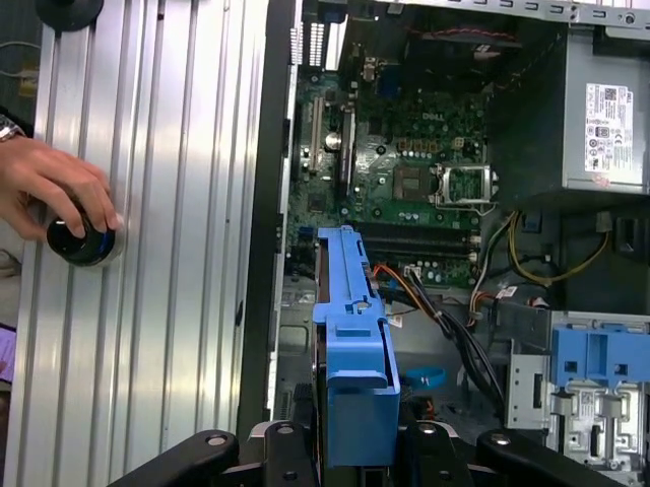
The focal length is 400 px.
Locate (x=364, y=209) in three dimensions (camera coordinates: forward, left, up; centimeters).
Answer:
(47.4, -4.9, 4.5)

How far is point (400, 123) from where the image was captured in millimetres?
480

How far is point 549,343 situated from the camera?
33.5 cm

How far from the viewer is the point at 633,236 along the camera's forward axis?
34.4 centimetres

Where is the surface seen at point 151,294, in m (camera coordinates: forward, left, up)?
(0.477, 0.203, -0.055)

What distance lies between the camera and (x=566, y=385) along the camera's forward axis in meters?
0.330

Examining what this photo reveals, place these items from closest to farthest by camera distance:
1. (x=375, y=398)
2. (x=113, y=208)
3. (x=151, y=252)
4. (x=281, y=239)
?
1. (x=375, y=398)
2. (x=281, y=239)
3. (x=113, y=208)
4. (x=151, y=252)

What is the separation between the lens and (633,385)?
332 mm

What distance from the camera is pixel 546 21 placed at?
335 mm

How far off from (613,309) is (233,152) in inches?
17.62

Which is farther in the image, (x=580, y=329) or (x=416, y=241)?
(x=416, y=241)

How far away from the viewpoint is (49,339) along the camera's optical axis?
0.467 meters

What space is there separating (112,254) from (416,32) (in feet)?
1.295

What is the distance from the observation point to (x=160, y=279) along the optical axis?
479 millimetres

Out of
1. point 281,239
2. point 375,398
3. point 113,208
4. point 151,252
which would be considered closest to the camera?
point 375,398

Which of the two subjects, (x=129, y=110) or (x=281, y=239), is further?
(x=129, y=110)

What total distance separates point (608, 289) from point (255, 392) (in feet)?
1.187

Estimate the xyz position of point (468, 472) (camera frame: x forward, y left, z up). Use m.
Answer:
(0.092, -0.034, -0.052)

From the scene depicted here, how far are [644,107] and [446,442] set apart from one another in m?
0.387

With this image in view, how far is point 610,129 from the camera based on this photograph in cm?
34.5

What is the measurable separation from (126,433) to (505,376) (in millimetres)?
424

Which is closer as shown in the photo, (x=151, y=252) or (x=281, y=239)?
(x=281, y=239)

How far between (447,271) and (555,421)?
0.626 ft
